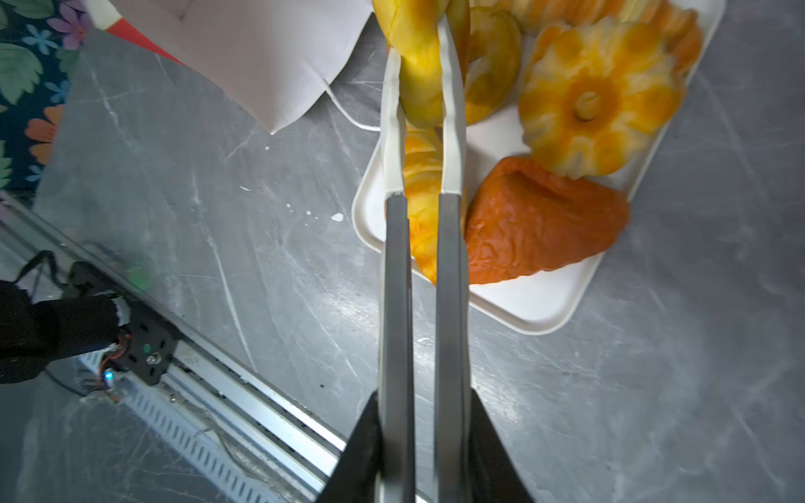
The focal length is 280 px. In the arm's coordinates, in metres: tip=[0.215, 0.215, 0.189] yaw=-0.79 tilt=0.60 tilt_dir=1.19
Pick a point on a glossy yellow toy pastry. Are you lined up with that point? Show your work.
Glossy yellow toy pastry: at (602, 93)
Spot straight below the gripper: (417, 404)
Error right in the picture: about 0.091 m
Error up in the picture: about 0.142 m
Picture right, in the arm's axes = (cos(yaw), sin(yaw)) = (cos(-0.79), sin(-0.79)) = (0.704, -0.710)
Picture up, in the arm's axes = (-sin(yaw), cos(yaw)) = (0.710, 0.704)
Move = error right * picture right + error up * picture up = 0.091 * (0.704, -0.710) + 0.142 * (0.710, 0.704) = (0.165, 0.035) m
New position = tip + move = (0.215, 0.215) + (0.165, 0.035) = (0.380, 0.250) m
Length of the move = sqrt(0.165^2 + 0.035^2) = 0.169 m
Lined up (within 0.02 m)? 0.169 >= 0.02, so no
